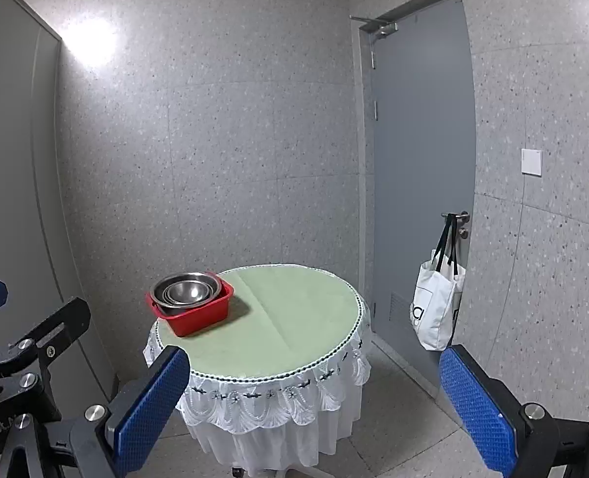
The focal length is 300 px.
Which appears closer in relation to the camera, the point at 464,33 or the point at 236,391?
the point at 236,391

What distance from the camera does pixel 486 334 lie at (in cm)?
108.3

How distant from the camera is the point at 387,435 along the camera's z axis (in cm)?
128.2

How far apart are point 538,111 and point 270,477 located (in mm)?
1894

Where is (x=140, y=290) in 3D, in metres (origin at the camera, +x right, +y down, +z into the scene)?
(-0.959, 0.299, 1.676)

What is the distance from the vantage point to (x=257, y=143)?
67.05 inches

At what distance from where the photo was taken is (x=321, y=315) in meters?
0.812

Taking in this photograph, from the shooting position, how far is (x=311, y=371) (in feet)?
2.035

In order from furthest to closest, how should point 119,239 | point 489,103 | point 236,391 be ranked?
point 119,239 → point 489,103 → point 236,391

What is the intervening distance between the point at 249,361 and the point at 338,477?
0.978m

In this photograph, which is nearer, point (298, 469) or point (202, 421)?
point (202, 421)

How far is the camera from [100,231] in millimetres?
1501

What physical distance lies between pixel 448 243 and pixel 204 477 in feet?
5.554

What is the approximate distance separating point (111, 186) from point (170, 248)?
51.5cm

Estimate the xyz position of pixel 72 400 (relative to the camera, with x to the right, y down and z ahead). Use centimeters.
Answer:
(-116.1, 78.5, 106.0)

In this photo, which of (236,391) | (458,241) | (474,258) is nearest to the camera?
(236,391)

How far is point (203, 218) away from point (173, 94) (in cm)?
75.6

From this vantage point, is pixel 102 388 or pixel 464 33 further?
pixel 102 388

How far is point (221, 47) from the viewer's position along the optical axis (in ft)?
4.822

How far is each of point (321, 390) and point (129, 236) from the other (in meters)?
1.442

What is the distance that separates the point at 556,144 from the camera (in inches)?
26.71

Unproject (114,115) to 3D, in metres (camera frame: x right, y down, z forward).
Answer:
(-1.012, -0.704, 1.368)

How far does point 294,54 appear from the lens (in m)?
1.629
